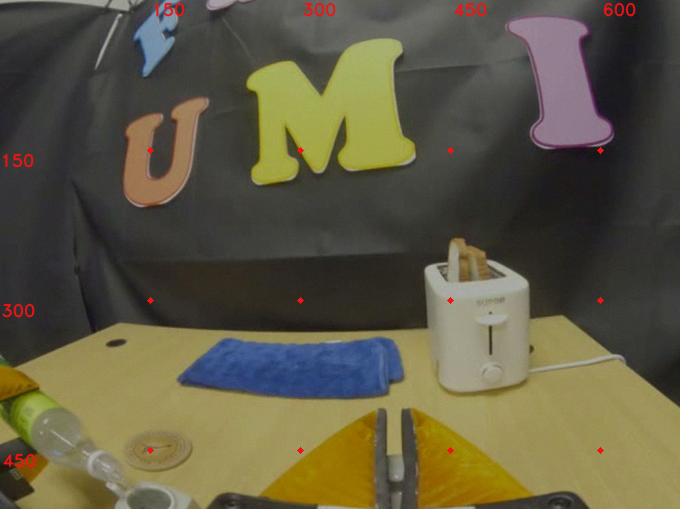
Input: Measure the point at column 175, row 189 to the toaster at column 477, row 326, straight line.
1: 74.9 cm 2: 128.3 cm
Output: 1
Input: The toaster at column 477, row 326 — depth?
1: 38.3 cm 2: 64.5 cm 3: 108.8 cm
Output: 1
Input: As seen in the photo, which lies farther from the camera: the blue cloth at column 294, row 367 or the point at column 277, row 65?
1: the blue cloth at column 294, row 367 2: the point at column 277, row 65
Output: 2
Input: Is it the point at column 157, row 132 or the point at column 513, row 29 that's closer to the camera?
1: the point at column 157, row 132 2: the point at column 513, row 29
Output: 2
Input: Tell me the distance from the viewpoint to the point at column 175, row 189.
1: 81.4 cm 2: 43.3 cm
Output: 1
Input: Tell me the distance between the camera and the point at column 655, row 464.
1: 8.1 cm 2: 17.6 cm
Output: 2
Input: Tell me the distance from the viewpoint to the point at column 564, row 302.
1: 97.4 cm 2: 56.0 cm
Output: 2
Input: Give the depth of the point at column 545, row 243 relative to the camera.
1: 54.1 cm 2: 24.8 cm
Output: 1
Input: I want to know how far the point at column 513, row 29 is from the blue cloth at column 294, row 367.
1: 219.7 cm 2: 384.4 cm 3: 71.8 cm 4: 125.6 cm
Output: 3
